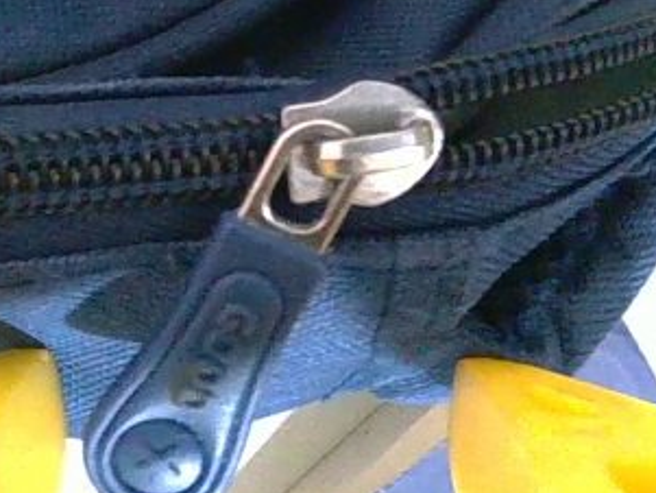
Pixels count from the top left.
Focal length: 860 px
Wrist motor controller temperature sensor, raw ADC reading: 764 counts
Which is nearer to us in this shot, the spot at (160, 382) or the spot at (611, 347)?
the spot at (160, 382)

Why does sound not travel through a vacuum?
Sound requires a material medium whose particles can vibrate and carry the wave.

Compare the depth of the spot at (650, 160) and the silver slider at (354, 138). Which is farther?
the spot at (650, 160)

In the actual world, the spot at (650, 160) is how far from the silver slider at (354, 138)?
45 millimetres

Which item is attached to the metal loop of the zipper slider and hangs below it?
A dark blue pull tab

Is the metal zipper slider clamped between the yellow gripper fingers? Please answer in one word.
No

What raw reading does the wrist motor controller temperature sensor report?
764 counts

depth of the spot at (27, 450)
83 millimetres

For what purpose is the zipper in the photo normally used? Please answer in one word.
Fastening

